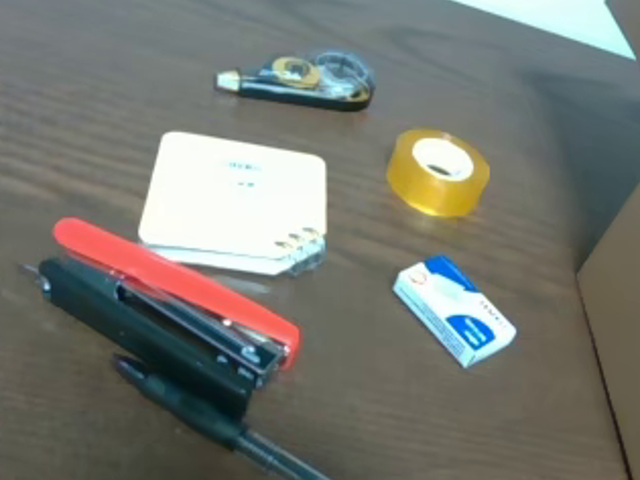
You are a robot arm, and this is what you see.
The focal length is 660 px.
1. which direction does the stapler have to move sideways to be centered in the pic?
right
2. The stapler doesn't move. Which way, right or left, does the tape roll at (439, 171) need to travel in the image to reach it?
left
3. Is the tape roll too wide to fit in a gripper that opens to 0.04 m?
yes
